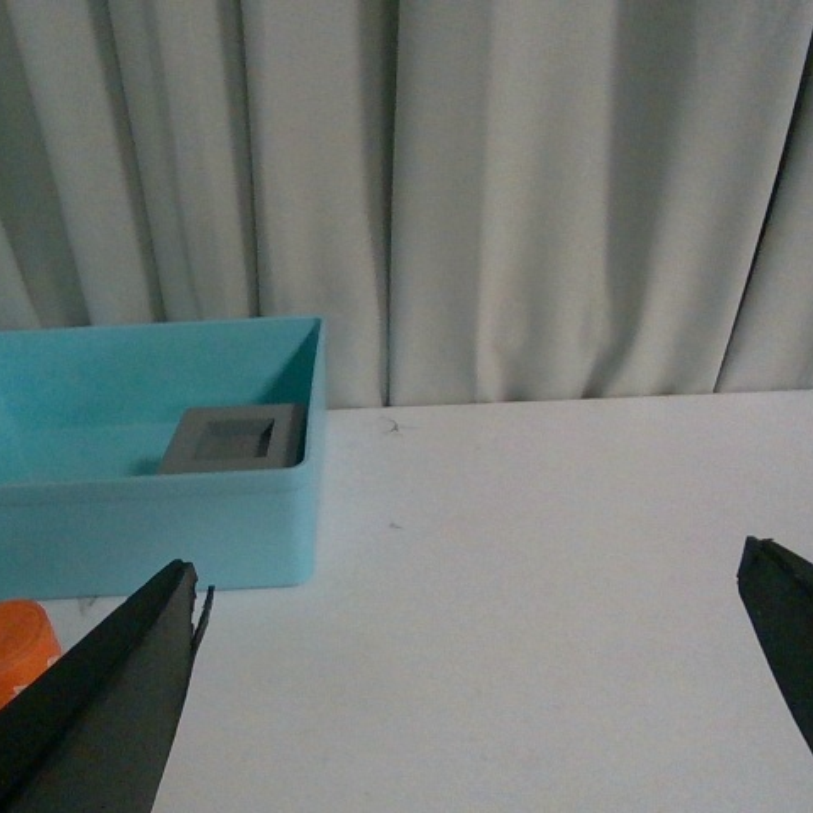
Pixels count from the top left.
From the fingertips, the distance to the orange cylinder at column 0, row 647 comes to 11.8 in.
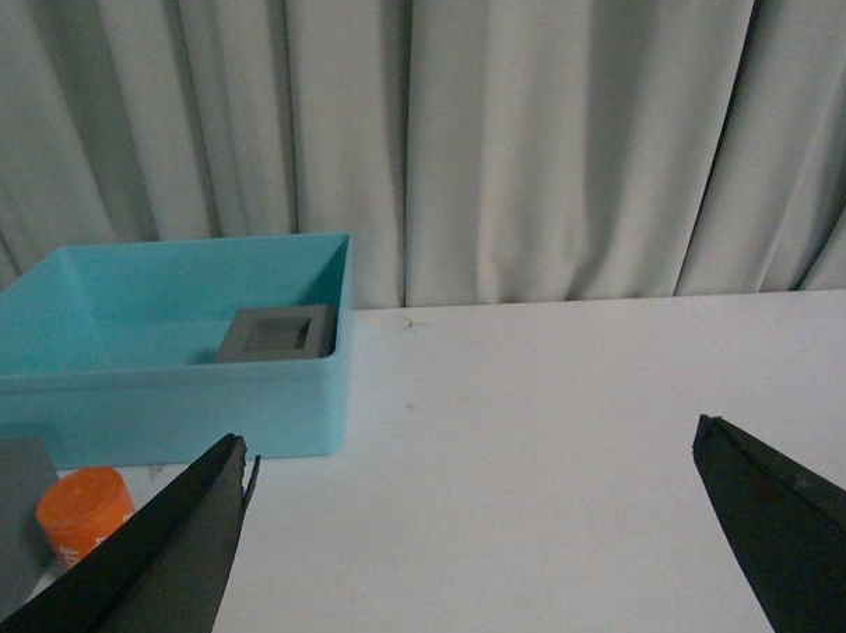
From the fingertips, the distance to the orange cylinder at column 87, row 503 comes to 11.8 in.
